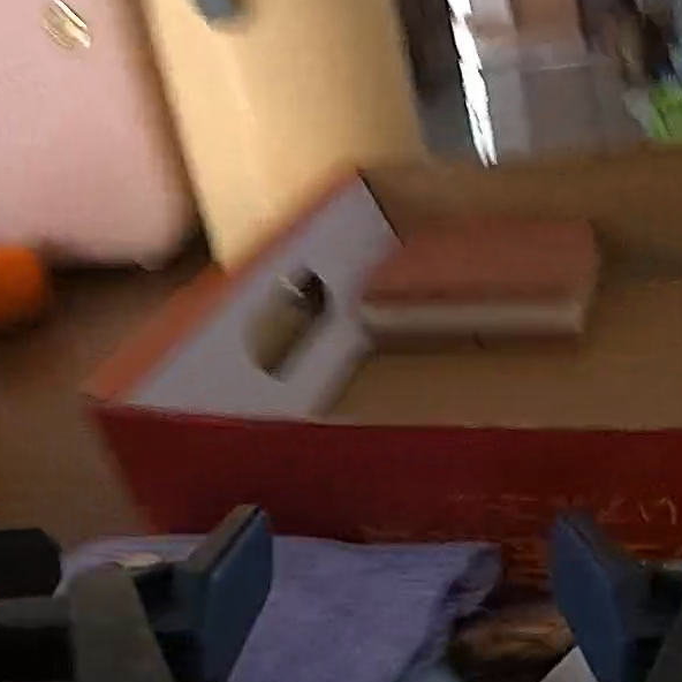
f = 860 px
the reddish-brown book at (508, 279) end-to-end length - 0.106 m
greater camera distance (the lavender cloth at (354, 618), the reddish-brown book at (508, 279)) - the reddish-brown book
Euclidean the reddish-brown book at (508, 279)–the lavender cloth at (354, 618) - 0.207 m
